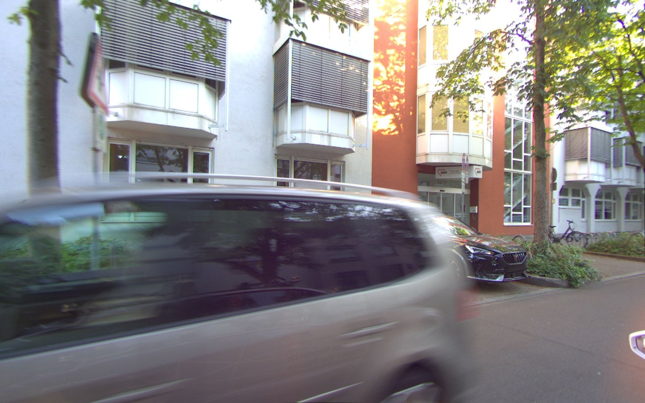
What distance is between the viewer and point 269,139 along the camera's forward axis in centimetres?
1079

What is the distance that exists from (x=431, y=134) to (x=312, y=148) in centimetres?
543

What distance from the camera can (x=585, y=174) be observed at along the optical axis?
63.5ft

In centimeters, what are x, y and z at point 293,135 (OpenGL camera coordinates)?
(-97, 204, -1017)

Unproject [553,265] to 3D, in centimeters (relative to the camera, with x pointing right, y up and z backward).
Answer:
(520, -134, -753)

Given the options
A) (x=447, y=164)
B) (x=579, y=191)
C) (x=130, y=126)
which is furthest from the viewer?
(x=579, y=191)

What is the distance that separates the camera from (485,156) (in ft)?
48.6

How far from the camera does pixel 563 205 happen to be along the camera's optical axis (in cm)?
2089

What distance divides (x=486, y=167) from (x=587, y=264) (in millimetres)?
7234

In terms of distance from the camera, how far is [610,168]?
21.9 metres

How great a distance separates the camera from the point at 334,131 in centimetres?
1069

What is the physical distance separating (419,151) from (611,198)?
20103 mm

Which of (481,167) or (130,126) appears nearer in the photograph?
(130,126)

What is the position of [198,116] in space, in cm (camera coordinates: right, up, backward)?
(-330, 218, -859)

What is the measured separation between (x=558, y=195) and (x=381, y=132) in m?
15.2

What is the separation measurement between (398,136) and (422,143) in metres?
1.06

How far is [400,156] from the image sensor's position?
551 inches

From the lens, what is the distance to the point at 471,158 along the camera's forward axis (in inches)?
556

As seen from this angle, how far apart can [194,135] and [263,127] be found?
2.17 meters

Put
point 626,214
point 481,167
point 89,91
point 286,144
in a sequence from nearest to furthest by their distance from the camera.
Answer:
1. point 89,91
2. point 286,144
3. point 481,167
4. point 626,214

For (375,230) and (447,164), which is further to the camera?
(447,164)

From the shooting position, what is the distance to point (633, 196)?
87.0 ft

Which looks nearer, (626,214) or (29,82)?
(29,82)
